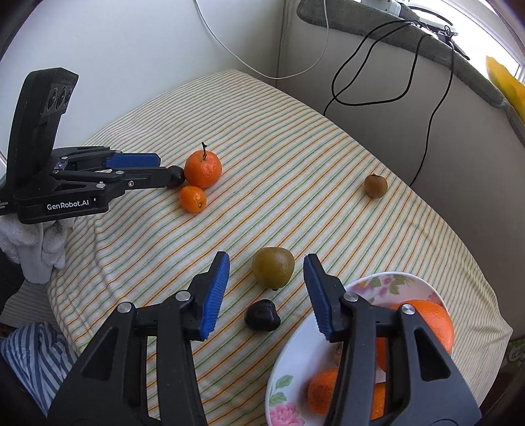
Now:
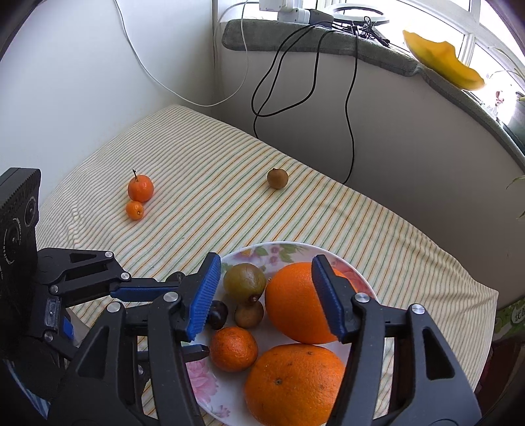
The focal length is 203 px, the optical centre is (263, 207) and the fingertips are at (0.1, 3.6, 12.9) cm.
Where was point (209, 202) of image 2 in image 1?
[298, 202]
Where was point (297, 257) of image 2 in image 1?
[404, 288]
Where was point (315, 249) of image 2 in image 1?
[420, 280]
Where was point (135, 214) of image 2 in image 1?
[195, 205]
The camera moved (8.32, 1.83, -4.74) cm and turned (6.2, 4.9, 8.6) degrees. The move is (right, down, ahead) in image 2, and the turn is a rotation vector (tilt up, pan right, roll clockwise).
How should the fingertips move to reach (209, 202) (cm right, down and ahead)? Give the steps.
Match in image 1: (298, 202)
Lens distortion: small
Corrected for the turn = (298, 202) rotated by (-6.2, -4.9, -8.6) degrees = (281, 220)
Shift in x = 281 − 209 = 72 px
Pixels from centre = 281 − 263 = 18 px
Depth = (focal length × move right − pixels from centre × move ahead) ÷ shift = (203 × 8.32 − 18 × (-4.74)) ÷ 72 = (1688.96 − (-85.32)) ÷ 72 = 1774.28 ÷ 72 = 24.6 cm
Right of the camera ≈ -6.8 cm
Down from the camera ≈ -0.6 cm
From the fingertips = (right, down, depth) − fingertips = (-6.8, -0.6, 24.6) − (0.1, 3.6, 12.9) = (-6.9, -4.2, 11.7) cm
If I closed now, would that point be between the fingertips? no
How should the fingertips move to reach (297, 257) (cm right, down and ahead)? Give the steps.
Match in image 1: (404, 288)
Lens distortion: too large to triangulate
Depth by eye ≈ 17.7 cm
Right of the camera ≈ 3.1 cm
Down from the camera ≈ 4.5 cm
From the fingertips = (right, down, depth) − fingertips = (3.1, 4.5, 17.7) − (0.1, 3.6, 12.9) = (3.0, 0.9, 4.8) cm
If I closed now, would that point be between the fingertips? no
